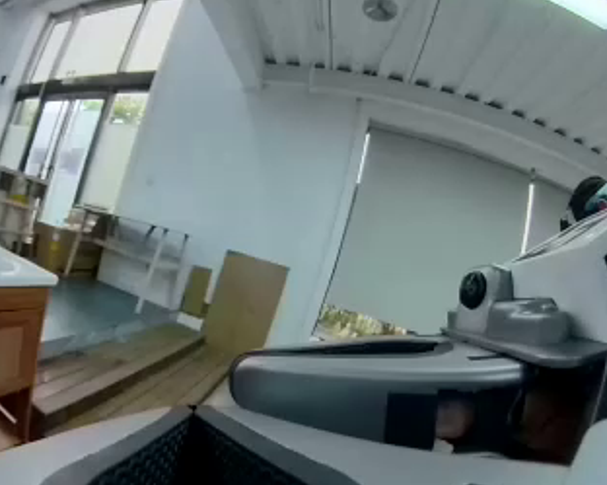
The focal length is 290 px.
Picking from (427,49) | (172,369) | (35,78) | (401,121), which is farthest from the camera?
(35,78)

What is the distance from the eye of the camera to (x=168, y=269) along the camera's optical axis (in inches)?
92.83

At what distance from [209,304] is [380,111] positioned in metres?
2.428

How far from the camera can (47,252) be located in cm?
197.9

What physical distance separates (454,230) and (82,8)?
6.468 m

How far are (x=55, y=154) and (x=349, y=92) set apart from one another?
3978mm

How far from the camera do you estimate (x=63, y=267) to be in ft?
6.857

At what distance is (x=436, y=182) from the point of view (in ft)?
9.394

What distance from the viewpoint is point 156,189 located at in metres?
2.742

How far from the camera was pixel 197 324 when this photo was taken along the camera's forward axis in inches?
100.45

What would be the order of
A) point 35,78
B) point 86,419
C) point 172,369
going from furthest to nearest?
point 35,78
point 172,369
point 86,419

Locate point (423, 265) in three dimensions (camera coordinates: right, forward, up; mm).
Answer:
(1092, 2782, -199)

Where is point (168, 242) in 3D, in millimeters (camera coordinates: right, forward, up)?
(-1174, 2396, 10)

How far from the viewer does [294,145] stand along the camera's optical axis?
109.32 inches

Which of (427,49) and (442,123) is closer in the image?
(427,49)

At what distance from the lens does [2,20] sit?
3.078 m

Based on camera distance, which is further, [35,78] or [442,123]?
[35,78]

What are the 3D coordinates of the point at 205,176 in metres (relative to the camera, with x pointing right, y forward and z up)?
(-0.931, 2.755, 0.671)

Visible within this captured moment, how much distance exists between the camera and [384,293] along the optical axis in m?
2.757

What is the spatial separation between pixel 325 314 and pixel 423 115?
6.737 feet

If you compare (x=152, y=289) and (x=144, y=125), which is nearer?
(x=152, y=289)

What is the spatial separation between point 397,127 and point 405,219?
84.8 cm

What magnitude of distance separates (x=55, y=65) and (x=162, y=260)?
14.170 feet
